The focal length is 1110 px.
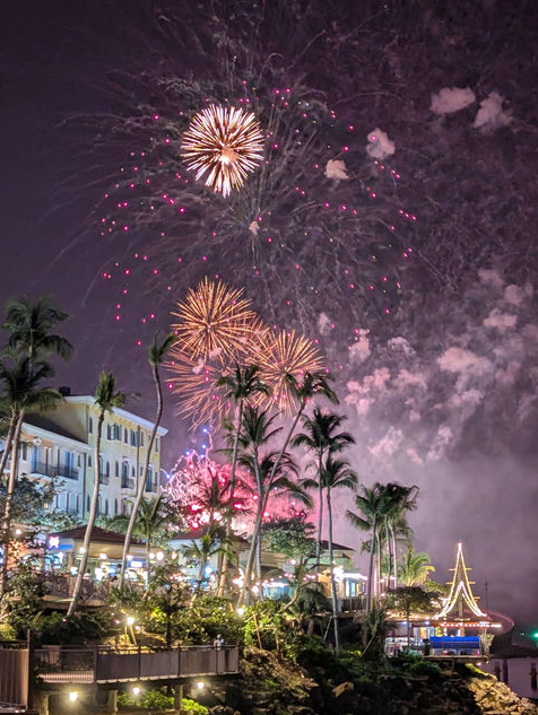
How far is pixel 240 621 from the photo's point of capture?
50.5 meters

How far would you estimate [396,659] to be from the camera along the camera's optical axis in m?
68.1

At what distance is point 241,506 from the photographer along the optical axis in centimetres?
7714

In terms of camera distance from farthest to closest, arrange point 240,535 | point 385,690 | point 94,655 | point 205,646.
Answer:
point 240,535, point 385,690, point 205,646, point 94,655

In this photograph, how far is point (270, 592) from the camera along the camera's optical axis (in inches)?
3140

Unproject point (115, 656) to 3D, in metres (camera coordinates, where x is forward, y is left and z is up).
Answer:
(34.77, 4.71, -9.23)

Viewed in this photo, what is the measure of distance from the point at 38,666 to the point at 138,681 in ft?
12.3

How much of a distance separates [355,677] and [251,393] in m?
16.9

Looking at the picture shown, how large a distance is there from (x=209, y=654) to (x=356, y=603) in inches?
1545

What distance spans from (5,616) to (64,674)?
8.24m

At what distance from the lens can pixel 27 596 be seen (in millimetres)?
41609

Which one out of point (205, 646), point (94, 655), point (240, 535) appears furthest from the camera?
point (240, 535)

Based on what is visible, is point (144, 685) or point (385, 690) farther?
point (385, 690)

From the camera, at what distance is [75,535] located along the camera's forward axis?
59312 mm

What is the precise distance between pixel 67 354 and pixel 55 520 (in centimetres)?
2285

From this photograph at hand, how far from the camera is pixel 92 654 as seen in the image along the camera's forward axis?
115ft

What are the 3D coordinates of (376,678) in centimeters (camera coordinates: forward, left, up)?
(6037, -582, -1726)

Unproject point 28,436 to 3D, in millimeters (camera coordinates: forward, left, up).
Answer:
(78478, 16817, -5535)

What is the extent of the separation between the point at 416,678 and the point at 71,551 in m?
20.9

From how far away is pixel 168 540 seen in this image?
76226 mm

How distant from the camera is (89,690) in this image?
33370mm

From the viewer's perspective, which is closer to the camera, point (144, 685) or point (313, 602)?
point (144, 685)

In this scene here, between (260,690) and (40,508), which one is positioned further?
(40,508)
